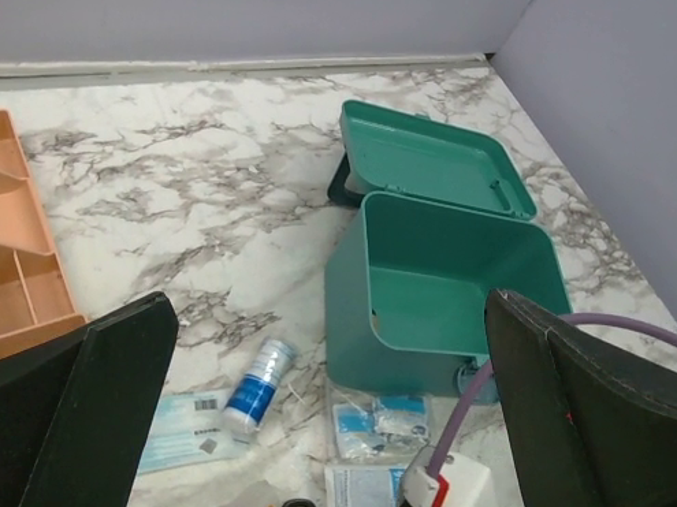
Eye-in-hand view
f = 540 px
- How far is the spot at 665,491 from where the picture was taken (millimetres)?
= 66
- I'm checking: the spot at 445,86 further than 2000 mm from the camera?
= No.
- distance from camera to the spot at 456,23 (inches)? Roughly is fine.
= 34
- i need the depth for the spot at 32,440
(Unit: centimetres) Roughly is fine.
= 8
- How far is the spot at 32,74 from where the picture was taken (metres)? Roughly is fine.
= 0.59
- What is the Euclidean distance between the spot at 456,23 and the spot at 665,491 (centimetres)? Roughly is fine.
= 90
